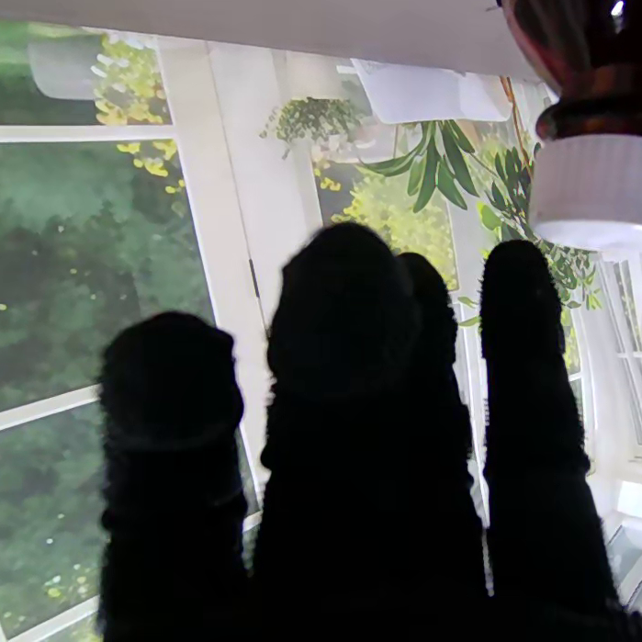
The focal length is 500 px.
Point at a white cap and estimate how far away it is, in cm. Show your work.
Position in the image: (610, 190)
Opposite edges: (607, 250), (613, 134)
Apparent size = √((613 − 607)² + (250 − 134)²) = 116 px
Real size ≈ 2.4 cm
Distance from the camera = focal length × real size / apparent size = 500 × 2.4 / 116 = 10.3 cm
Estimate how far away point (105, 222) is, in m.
0.419
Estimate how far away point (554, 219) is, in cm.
10.2
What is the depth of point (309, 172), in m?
0.541
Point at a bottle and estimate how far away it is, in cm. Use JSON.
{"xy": [630, 43], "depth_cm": 9.3}
